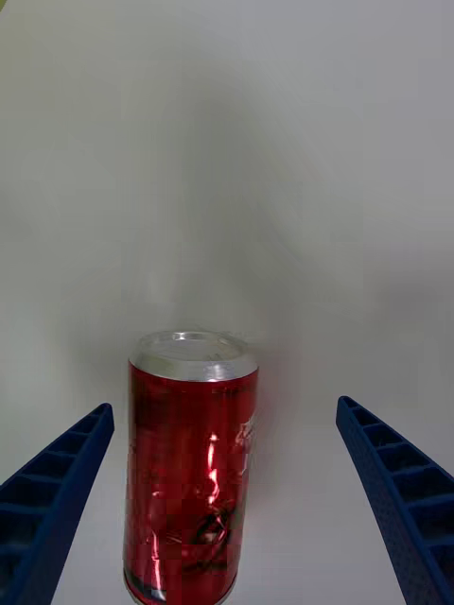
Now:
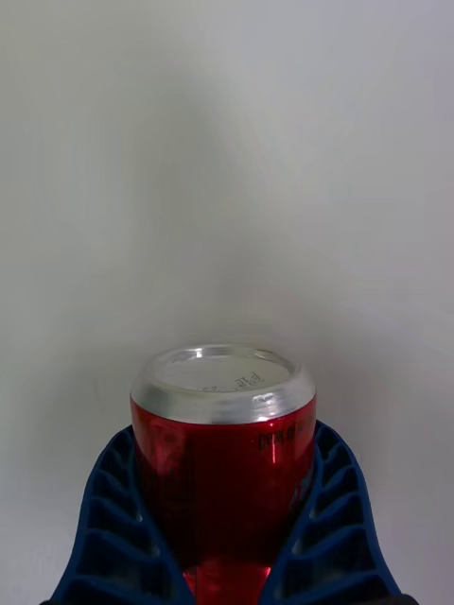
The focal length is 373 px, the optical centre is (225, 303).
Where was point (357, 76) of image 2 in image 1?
[261, 84]
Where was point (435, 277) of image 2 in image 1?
[345, 246]
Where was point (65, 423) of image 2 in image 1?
[74, 394]
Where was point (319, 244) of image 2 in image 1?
[248, 230]
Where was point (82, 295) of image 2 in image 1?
[71, 292]
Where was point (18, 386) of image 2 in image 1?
[35, 369]
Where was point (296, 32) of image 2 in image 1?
[207, 54]
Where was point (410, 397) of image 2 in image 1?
[336, 347]
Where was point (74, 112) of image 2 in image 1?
[43, 145]
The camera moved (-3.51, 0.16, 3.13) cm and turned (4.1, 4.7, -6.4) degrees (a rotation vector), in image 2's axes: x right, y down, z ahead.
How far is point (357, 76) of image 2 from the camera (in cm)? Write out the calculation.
Match in image 1: (261, 84)
Lens distortion: small
Without the rotation = (261, 84) rotated by (-4.1, -4.7, 6.4) degrees = (251, 123)
Shift in x = 251 - 357 = -106 px
Pixels from centre = 251 - 225 = 26 px
Depth = (focal length · move right - pixels from centre · move ahead) / shift = (373 · (-3.51) - 26 · 3.13) / (-106) = (-1309.23 - 81.38) / (-106) = -1390.61 / (-106) = 13.1 cm
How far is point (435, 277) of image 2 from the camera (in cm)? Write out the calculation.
Match in image 1: (345, 246)
Lens distortion: small
Without the rotation = (345, 246) rotated by (-4.1, -4.7, 6.4) degrees = (315, 286)
Shift in x = 315 - 435 = -120 px
Pixels from centre = 315 - 225 = 90 px
Depth = (focal length · move right - pixels from centre · move ahead) / shift = (373 · (-3.51) - 90 · 3.13) / (-120) = (-1309.23 - 281.7) / (-120) = -1590.93 / (-120) = 13.3 cm
